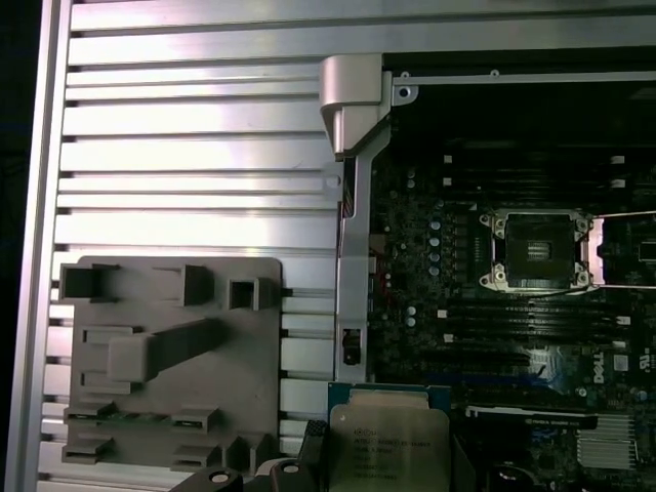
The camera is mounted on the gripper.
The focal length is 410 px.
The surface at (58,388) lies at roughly 42.1 centimeters from the camera.
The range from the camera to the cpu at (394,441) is 13.1 centimeters.
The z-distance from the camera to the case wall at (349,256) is 22.5 centimeters.
